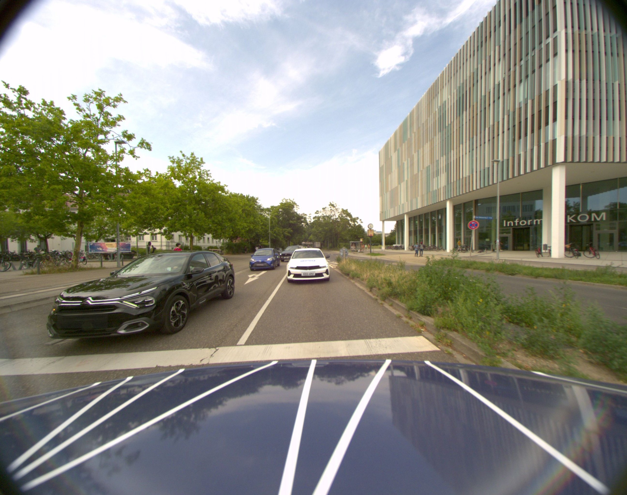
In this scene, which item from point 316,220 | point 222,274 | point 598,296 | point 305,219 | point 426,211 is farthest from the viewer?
point 316,220

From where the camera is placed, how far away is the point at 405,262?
2146cm

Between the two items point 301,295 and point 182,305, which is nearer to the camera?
point 182,305

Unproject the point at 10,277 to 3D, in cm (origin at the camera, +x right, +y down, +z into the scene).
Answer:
(-1691, 154, 1222)

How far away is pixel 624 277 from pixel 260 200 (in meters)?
57.3

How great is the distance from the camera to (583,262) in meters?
15.0

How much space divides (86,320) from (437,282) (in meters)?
6.55

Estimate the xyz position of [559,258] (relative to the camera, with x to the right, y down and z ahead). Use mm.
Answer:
(20743, 743, 18672)

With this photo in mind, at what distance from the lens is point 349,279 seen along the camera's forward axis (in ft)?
34.1

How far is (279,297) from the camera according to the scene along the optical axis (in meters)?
7.22

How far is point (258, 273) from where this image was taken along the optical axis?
47.0 feet

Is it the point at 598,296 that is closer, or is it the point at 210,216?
the point at 598,296

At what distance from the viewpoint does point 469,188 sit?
2871cm

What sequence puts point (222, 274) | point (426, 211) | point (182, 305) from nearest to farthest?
point (182, 305)
point (222, 274)
point (426, 211)

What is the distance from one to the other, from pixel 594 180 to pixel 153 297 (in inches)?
1594

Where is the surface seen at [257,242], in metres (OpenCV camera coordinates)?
(-17.18, -2.30, 65.43)

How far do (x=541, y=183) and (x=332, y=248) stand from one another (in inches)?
2260

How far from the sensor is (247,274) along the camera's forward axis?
13759 mm

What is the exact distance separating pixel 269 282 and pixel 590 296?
1154 centimetres

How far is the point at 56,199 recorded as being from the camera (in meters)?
10.5

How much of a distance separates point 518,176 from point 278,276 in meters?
26.1

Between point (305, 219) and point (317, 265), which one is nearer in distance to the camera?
point (317, 265)

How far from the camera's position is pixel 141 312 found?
11.7ft
